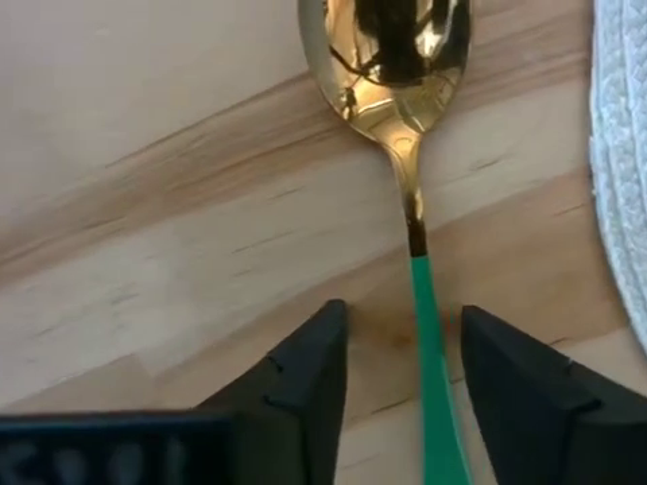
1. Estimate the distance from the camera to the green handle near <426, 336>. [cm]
10.1
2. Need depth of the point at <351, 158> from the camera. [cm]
9.4
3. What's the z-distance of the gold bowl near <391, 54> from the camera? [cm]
8.4
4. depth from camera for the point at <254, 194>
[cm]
9.9
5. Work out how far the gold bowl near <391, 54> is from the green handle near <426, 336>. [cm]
6.2
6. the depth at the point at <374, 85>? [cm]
8.7
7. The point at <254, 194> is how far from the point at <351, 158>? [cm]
2.3
